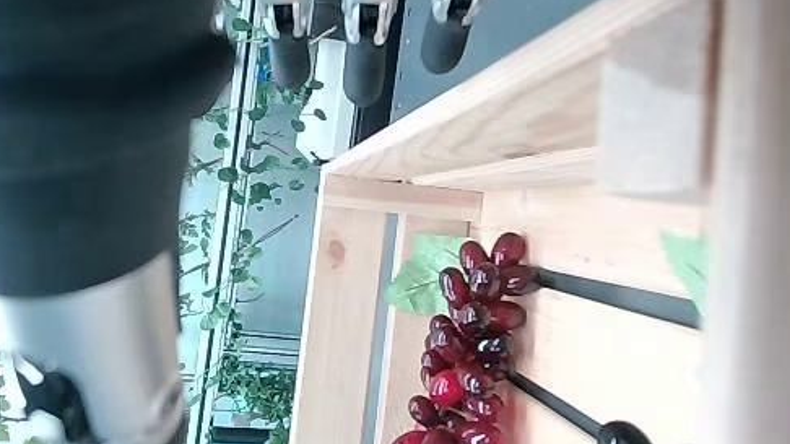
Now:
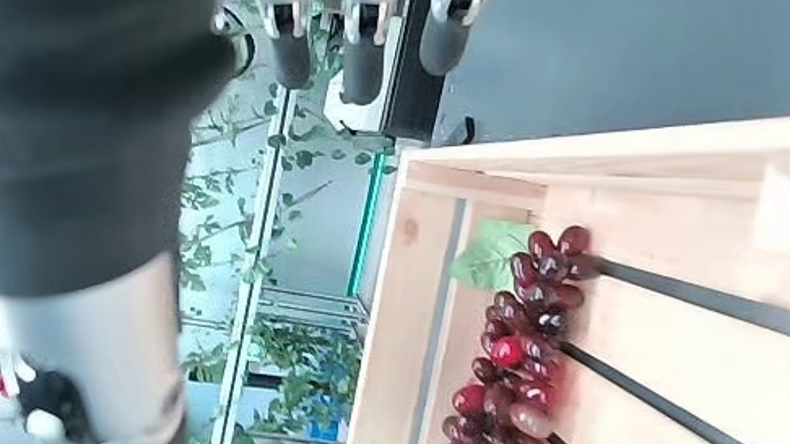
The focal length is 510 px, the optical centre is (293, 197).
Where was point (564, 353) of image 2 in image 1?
[512, 385]
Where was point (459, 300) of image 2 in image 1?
[398, 331]
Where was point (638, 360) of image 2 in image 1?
[585, 387]
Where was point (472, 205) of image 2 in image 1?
[404, 221]
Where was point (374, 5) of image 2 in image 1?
on the gripper
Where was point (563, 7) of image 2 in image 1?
[486, 4]
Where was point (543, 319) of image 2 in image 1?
[482, 345]
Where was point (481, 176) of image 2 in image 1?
[411, 187]
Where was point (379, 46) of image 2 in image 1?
on the gripper
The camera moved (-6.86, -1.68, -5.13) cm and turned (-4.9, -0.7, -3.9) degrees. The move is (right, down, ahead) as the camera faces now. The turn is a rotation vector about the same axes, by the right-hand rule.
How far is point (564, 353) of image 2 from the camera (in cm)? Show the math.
Match in image 1: (512, 385)
Lens distortion: small
With the camera's turn undone = (512, 385) rotated by (4.9, 0.7, 3.9) degrees = (502, 352)
Disparity in x = 502 - 564 = -62 px
Pixels from centre = 502 - 293 = 209 px
Depth = (focal length * move right - pixels from centre * move ahead) / disparity = (510 * (-6.86) - 209 * (-5.13)) / (-62) = (-3498.6 - (-1072.17)) / (-62) = -2426.43 / (-62) = 39.1 cm
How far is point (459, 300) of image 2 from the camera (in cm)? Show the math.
Match in image 1: (398, 331)
Lens distortion: small
With the camera's turn undone = (398, 331) rotated by (4.9, 0.7, 3.9) degrees = (395, 292)
Disparity in x = 395 - 459 = -64 px
Pixels from centre = 395 - 293 = 102 px
Depth = (focal length * move right - pixels from centre * move ahead) / disparity = (510 * (-6.86) - 102 * (-5.13)) / (-64) = (-3498.6 - (-523.26)) / (-64) = -2975.34 / (-64) = 46.5 cm
